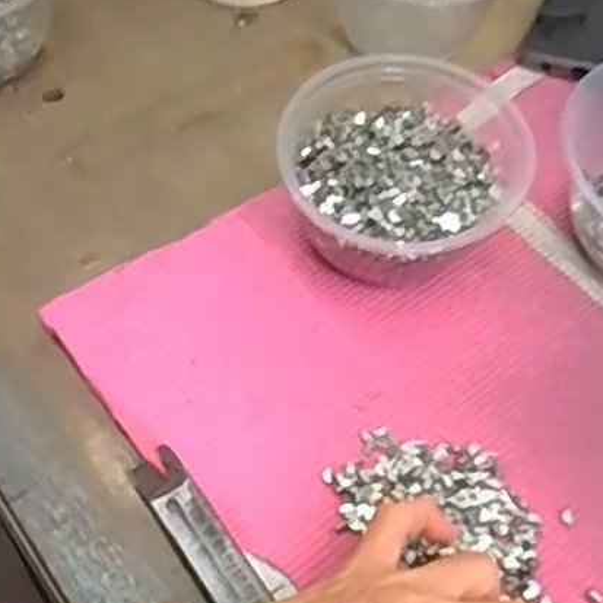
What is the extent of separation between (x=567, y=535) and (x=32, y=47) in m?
0.387

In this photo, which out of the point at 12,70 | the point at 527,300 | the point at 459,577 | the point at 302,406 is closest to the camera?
the point at 459,577

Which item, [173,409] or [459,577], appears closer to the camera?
[459,577]

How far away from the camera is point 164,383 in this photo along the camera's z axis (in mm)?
418

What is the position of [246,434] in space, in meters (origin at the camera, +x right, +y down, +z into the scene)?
(-0.024, 0.058, 0.406)

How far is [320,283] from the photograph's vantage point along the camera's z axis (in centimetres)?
45.6

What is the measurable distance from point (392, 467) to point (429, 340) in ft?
0.234

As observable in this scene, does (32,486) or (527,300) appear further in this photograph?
(527,300)

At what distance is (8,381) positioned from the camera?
1.396 feet

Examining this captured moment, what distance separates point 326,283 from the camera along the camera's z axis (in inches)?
17.96

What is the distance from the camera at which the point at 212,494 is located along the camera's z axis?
0.390 metres

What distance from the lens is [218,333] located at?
434mm

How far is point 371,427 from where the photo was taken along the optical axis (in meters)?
0.412

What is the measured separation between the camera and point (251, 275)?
455 millimetres

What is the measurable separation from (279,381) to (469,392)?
86 mm

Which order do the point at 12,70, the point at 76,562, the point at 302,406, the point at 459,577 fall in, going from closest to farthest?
the point at 459,577 → the point at 76,562 → the point at 302,406 → the point at 12,70

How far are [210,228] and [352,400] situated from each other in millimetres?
119

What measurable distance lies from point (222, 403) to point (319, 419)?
0.044 m

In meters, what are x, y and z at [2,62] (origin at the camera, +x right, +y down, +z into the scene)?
(-0.168, -0.135, 0.525)

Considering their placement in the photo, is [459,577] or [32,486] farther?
[32,486]

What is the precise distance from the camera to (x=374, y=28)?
0.576m

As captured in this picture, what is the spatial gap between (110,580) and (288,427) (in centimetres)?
10.1

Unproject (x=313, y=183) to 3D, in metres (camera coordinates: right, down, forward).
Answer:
(0.005, -0.054, 0.434)
